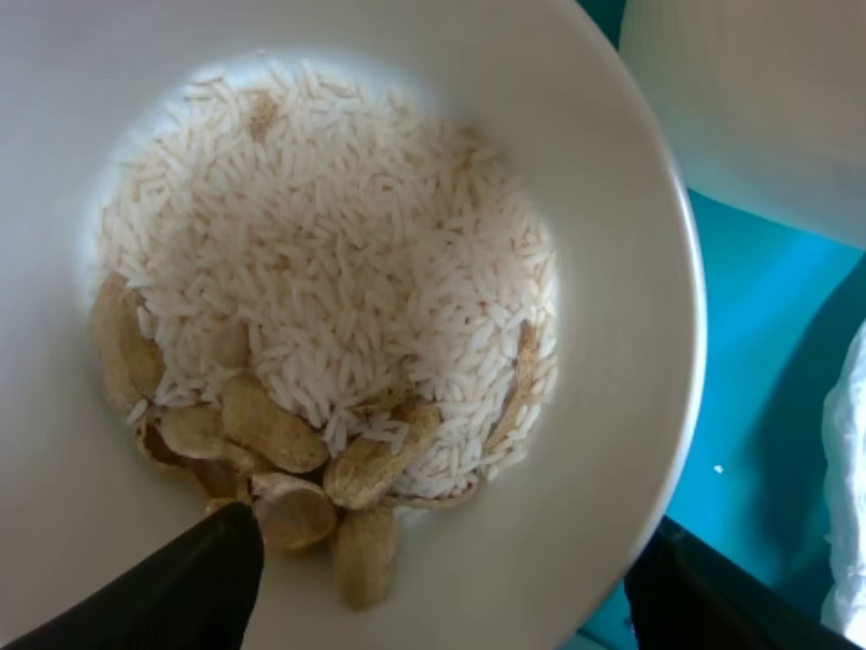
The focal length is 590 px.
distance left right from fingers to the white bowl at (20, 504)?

From here, 6.9 centimetres to the left.

